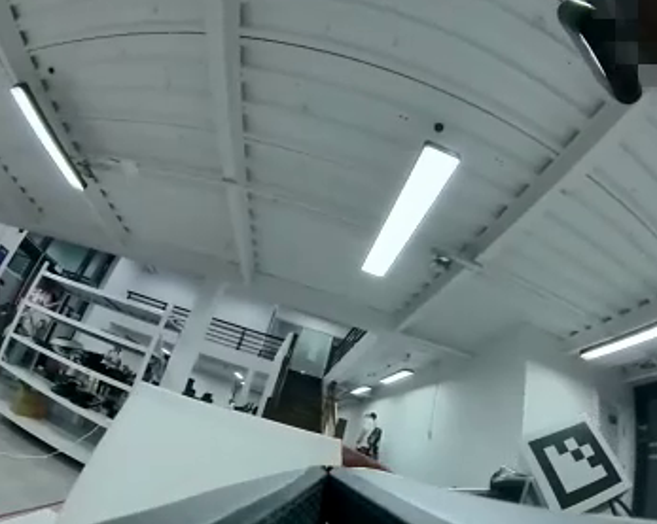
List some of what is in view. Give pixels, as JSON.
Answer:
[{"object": "shade", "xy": [195, 437]}]

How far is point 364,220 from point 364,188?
0.352 meters

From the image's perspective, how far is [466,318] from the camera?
127.53 inches

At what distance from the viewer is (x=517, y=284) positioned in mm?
2541

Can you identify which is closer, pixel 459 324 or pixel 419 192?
pixel 419 192

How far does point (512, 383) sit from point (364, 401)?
318.8 centimetres

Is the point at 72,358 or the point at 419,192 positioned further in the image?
the point at 72,358

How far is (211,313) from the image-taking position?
3.340 metres

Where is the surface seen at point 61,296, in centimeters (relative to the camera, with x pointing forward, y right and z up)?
(298.7, -357.5, -25.8)

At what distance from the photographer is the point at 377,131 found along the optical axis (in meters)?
1.876

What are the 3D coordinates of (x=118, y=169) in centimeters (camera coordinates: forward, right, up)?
(265.5, -217.9, 108.4)

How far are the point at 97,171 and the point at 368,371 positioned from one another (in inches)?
197.59

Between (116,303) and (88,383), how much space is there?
102.2cm

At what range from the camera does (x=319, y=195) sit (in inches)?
97.20

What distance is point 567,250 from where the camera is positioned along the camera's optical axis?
6.793 ft

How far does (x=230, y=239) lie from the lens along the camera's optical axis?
3.310 m

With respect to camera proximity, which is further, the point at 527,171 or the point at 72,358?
the point at 72,358

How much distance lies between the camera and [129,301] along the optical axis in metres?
2.825
